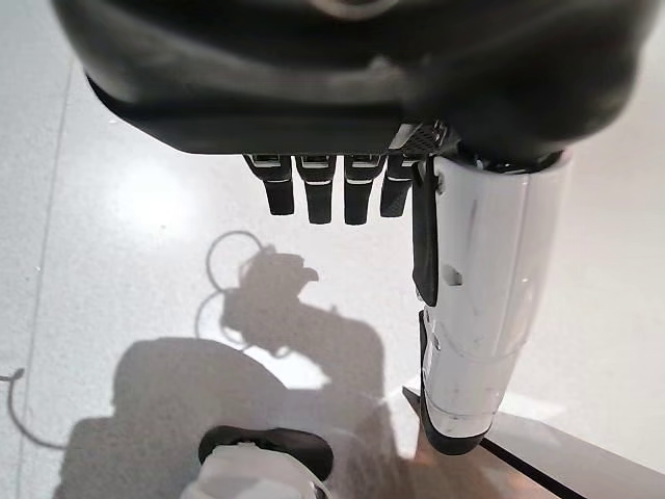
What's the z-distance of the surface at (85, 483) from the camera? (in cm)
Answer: 42.9 cm
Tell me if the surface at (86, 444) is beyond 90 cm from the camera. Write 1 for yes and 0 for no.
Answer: 0
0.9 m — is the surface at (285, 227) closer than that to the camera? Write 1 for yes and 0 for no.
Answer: 1
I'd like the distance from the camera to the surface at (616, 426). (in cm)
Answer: 61.6 cm
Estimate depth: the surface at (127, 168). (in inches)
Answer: 22.0 in
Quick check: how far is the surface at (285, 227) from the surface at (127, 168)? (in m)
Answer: 0.274 m
